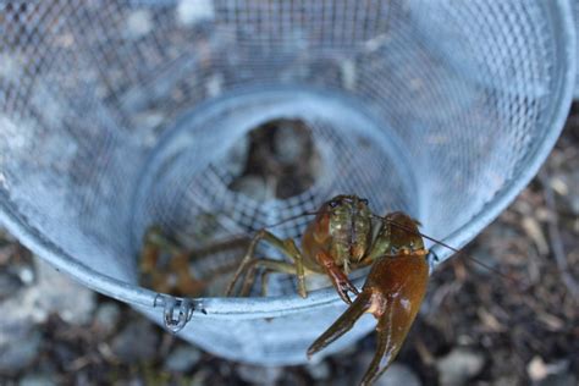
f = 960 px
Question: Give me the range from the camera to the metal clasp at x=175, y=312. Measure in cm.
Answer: 36.5 centimeters

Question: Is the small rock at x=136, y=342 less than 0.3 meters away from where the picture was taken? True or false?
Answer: False

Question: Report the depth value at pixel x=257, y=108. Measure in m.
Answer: 0.576 meters

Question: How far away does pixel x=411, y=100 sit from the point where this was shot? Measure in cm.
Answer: 54.0 centimeters

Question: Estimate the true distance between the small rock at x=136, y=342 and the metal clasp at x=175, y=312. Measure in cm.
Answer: 15.0 centimeters

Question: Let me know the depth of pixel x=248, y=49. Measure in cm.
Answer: 56.2 centimeters

